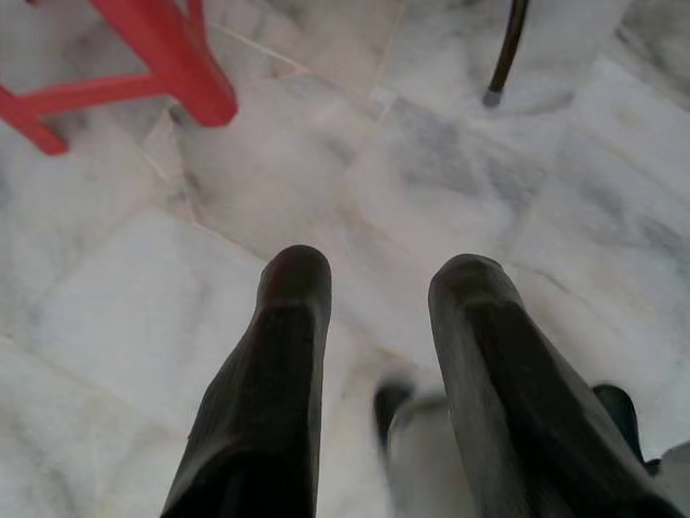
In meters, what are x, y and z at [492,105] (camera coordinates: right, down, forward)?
(0.231, -0.241, 0.697)

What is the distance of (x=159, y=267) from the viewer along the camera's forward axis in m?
0.686

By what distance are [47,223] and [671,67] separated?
1.036m

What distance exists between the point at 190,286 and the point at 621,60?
0.773 metres

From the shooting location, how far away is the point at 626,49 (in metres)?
0.704

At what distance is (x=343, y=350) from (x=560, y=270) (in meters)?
0.343

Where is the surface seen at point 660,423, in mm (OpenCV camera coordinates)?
(438, 234, 609)

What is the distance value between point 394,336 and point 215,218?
1.090 feet

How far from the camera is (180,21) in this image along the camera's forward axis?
55.5cm

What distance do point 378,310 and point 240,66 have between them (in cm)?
46.5

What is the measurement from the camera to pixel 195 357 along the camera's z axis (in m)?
0.659

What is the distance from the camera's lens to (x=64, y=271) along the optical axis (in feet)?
2.287

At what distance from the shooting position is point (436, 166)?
68.6cm

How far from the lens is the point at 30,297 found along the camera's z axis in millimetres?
694

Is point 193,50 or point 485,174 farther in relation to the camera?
point 485,174

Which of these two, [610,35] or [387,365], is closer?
[387,365]

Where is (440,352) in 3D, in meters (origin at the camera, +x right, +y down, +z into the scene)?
(0.020, 0.021, 0.096)

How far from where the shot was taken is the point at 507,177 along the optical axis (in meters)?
0.677

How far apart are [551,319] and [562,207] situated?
0.172 metres

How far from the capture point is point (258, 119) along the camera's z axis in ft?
2.348
